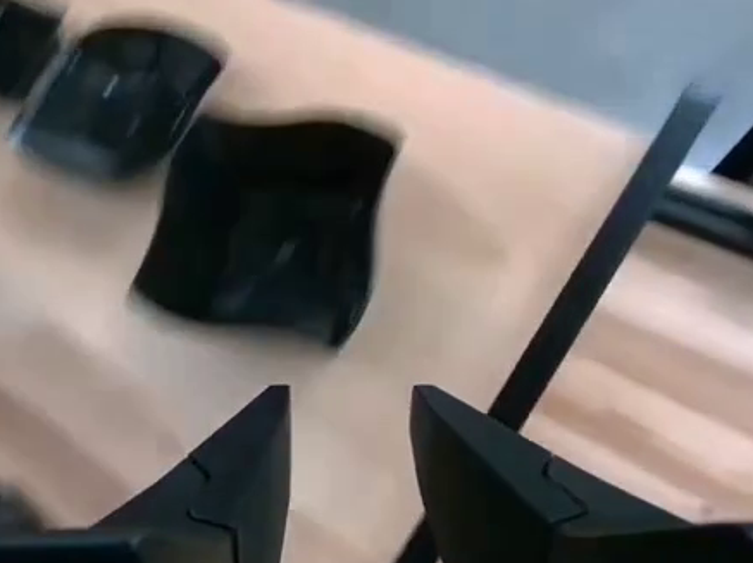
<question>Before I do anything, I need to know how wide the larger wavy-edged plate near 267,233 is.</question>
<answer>~0.082 m.</answer>
